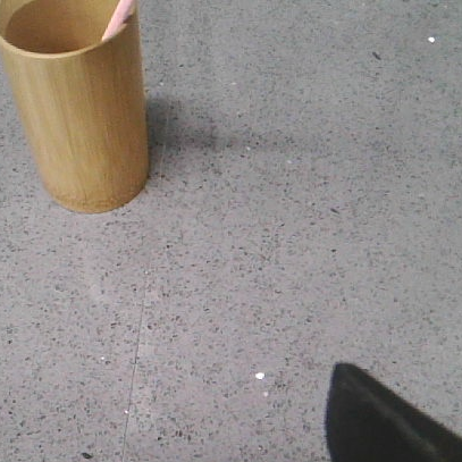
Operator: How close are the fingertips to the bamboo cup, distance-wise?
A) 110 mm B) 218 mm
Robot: B
